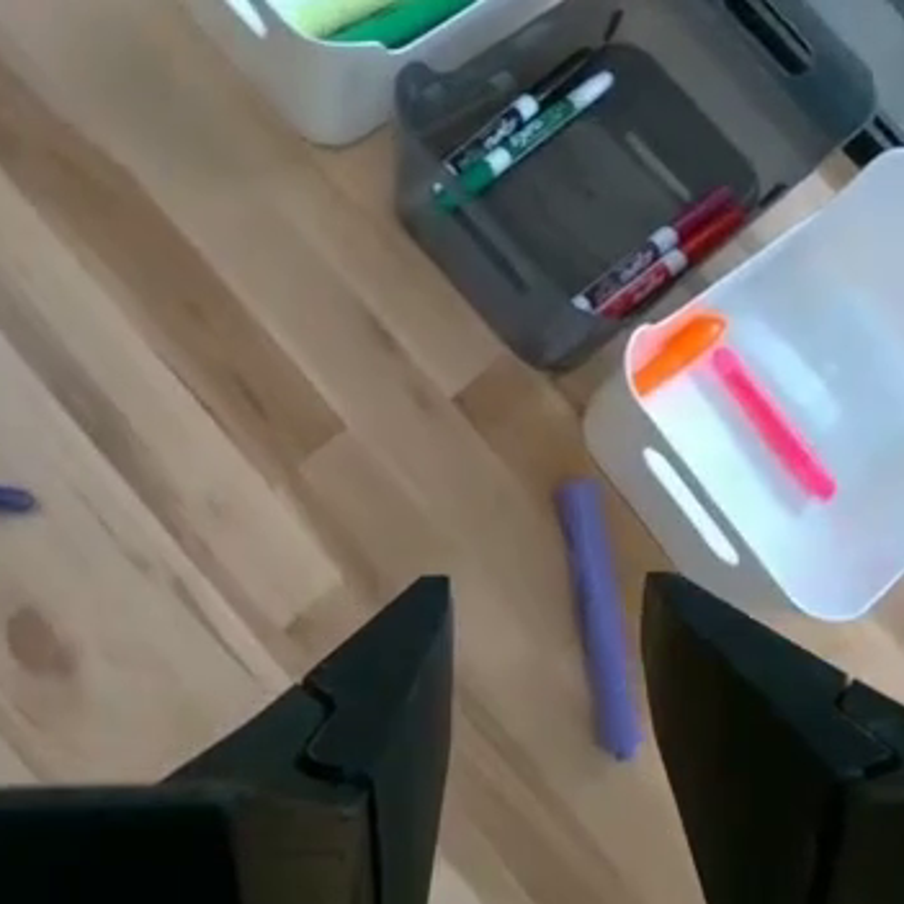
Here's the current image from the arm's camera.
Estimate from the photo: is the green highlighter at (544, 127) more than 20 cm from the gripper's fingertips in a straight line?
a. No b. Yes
b. Yes
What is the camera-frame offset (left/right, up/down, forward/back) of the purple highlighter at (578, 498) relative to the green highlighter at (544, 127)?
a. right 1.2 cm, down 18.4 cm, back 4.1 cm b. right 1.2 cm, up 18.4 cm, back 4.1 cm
a. right 1.2 cm, down 18.4 cm, back 4.1 cm
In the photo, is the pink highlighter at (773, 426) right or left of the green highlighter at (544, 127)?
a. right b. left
a. right
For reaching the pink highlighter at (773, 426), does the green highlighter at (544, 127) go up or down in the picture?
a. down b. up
a. down
